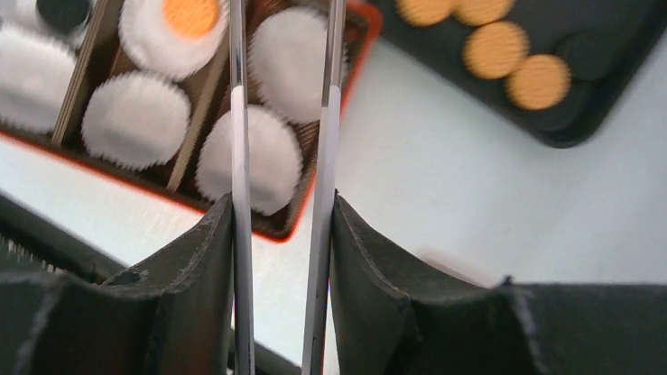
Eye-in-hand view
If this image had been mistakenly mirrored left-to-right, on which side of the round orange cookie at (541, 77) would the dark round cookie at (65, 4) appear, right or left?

right

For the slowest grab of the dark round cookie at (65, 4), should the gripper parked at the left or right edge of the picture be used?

right

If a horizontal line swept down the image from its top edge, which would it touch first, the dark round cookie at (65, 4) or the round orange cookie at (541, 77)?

the dark round cookie

